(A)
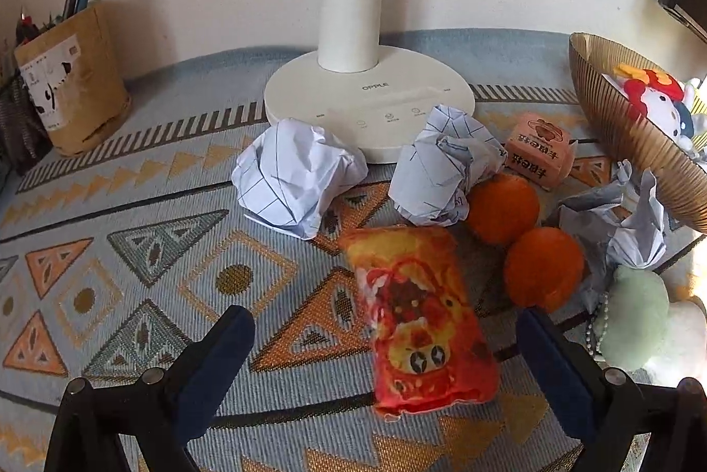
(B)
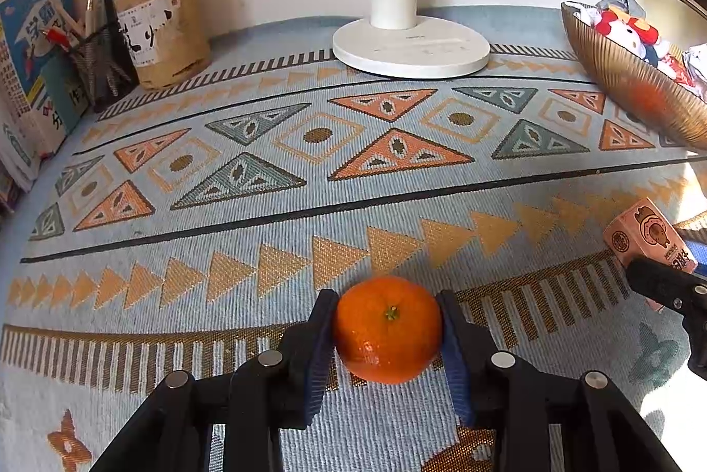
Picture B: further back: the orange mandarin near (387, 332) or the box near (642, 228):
The box
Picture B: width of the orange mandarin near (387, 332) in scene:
1.3 in
